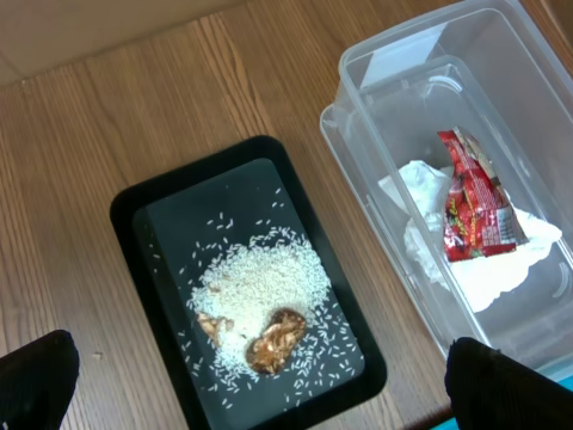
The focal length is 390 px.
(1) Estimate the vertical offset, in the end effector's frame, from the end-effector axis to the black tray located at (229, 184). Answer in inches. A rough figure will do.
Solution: 3 down
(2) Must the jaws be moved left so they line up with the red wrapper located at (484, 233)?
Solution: No
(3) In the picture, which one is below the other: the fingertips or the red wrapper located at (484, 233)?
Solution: The fingertips
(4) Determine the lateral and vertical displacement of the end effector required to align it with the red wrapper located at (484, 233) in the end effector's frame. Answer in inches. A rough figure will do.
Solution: 8 to the right; 4 down
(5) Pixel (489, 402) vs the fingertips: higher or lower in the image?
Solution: Lower
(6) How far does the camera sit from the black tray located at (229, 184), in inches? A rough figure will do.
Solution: 17
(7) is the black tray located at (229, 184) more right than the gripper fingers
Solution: No
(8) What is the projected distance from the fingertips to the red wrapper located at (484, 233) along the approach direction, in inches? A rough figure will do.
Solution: 10
